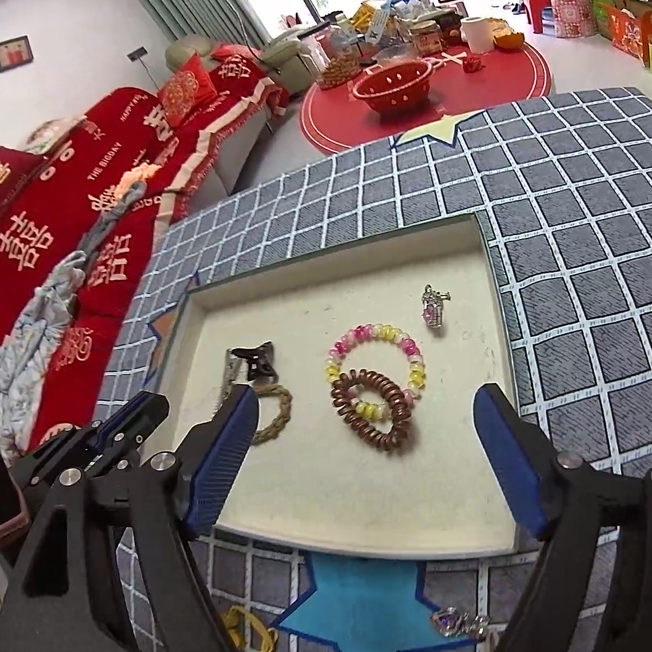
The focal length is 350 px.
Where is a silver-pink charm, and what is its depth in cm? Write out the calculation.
Location: (436, 306)
Edge pixels: (427, 325), (438, 292)
Size in the image = sqrt((438 - 427)^2 + (325 - 292)^2) = 35 px
Actual size ≈ 2.4 cm
Depth = focal length * actual size / size in the image = 350 * 2.4 / 35 = 24.0 cm
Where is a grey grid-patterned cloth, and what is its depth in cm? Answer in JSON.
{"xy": [632, 281], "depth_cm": 18.8}
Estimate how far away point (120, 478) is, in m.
0.07
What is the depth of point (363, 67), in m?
0.97
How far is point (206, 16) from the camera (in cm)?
214.9
